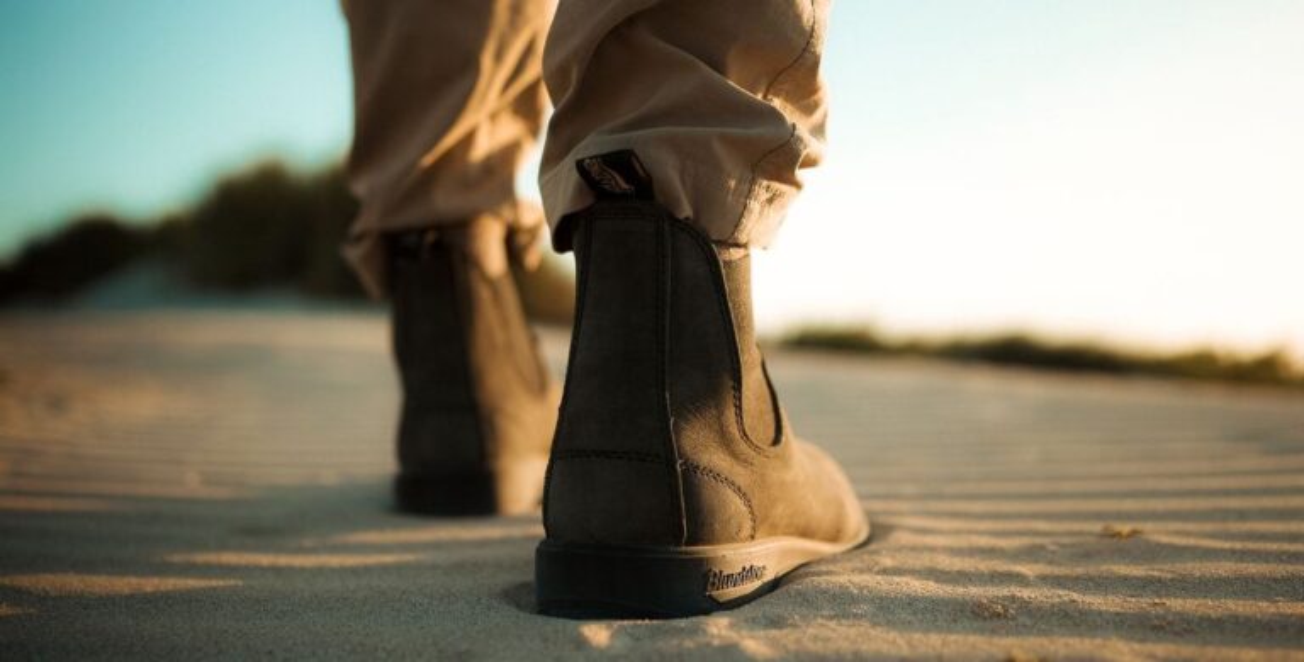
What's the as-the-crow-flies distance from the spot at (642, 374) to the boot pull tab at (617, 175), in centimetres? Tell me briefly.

My estimate is 8.6 centimetres.

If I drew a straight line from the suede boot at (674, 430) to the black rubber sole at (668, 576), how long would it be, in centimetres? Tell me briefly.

It's about 6.2 centimetres.

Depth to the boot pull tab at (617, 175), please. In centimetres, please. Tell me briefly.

The depth is 47.4 centimetres.

